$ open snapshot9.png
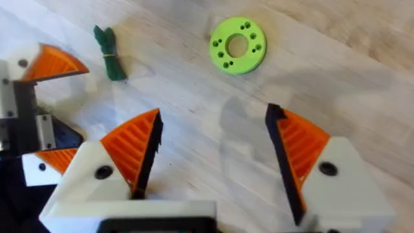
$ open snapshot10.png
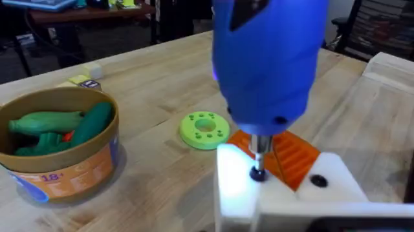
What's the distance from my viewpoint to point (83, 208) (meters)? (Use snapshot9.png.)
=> ~0.132 meters
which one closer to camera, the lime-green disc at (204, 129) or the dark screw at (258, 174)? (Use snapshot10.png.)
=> the dark screw
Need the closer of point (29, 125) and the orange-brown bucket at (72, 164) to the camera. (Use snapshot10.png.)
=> the orange-brown bucket at (72, 164)
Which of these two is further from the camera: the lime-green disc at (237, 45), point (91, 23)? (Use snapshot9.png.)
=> point (91, 23)
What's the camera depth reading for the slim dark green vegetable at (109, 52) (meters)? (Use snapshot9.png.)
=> ~0.436 meters
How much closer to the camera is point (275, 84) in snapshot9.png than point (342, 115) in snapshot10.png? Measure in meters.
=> 0.130 meters
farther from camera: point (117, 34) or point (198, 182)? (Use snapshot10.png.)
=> point (117, 34)
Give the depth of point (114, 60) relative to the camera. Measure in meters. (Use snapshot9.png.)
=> ~0.439 meters
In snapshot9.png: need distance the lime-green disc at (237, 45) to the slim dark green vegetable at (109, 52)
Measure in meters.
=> ~0.236 meters
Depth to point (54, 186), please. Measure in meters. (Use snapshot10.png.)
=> ~0.258 meters
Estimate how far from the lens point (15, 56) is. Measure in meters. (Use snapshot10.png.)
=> ~2.297 meters
